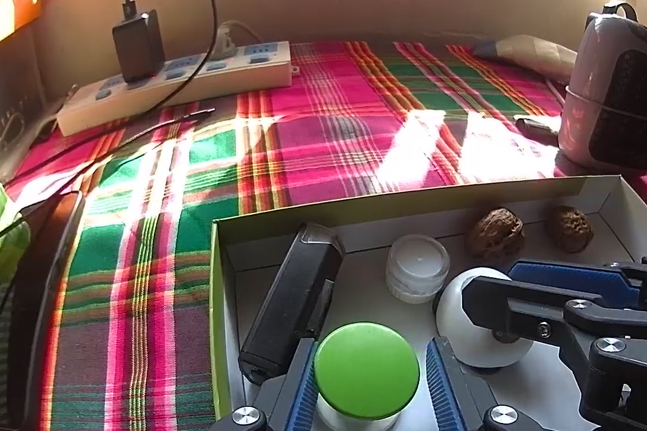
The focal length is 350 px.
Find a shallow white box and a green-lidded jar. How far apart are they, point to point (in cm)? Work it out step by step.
Shallow white box: at (617, 201), depth ≈ 19.2 cm
Green-lidded jar: at (366, 370), depth ≈ 10.4 cm
Gap across the image ≈ 17.9 cm
Depth gap = 19.2 - 10.4 = 8.8 cm
Straight-line distance = sqrt(gap across the image^2 + depth gap^2) = sqrt(17.9^2 + 8.8^2) = 19.9 cm
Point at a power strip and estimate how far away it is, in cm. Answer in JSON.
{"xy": [173, 79], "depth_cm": 25.5}
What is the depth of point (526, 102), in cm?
32.2
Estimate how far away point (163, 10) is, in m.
0.305
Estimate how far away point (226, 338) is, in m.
0.117
